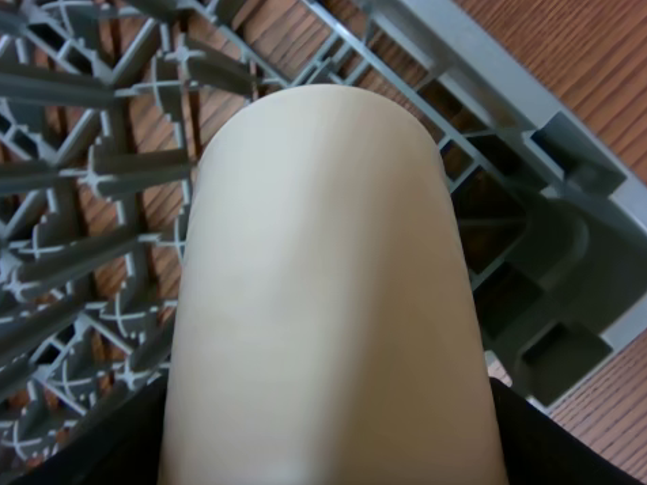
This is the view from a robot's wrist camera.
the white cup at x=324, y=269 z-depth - 7.1 cm.
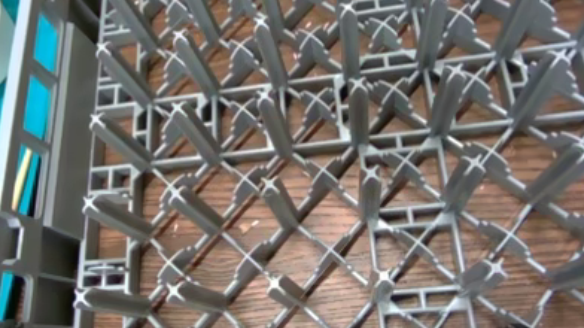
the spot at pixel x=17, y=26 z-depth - 31.1 cm.
